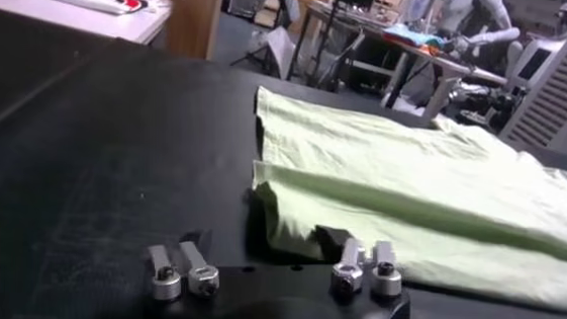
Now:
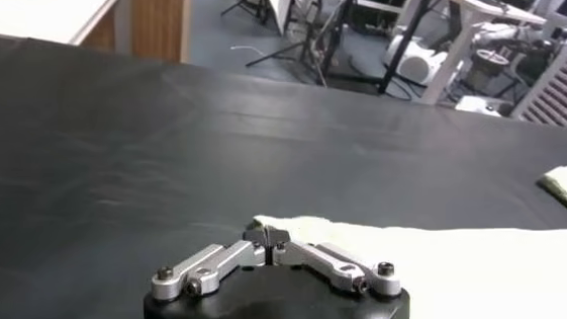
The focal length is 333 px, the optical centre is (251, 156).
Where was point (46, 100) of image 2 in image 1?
[137, 66]
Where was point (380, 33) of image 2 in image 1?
[374, 92]
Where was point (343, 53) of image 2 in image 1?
hidden
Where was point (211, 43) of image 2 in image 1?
hidden
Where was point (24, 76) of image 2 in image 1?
[122, 54]
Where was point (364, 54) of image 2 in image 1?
hidden
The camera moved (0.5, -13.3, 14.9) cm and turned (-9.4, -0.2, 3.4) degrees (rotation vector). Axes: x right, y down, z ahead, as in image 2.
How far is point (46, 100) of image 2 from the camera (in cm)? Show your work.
In image 1: (137, 66)
Lens distortion: small
With the camera's turn undone = (137, 66) rotated by (9.4, 0.2, -3.4) degrees = (124, 12)
Disparity in y = 12 - 100 = -88 px
Pixels from centre = 12 - 156 = -144 px
Depth = (focal length · move down - pixels from centre · move ahead) / disparity = (333 · (-13.3) - (-144) · 14.9) / (-88) = (-4428.9 - (-2145.6)) / (-88) = -2283.3 / (-88) = 25.9 cm
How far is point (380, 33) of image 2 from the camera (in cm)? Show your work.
In image 1: (374, 92)
Lens distortion: small
With the camera's turn undone = (374, 92) rotated by (9.4, 0.2, -3.4) degrees = (375, 25)
Disparity in y = 25 - 33 = -8 px, too small to triangulate
Depth by eye ≈ 288.5 cm
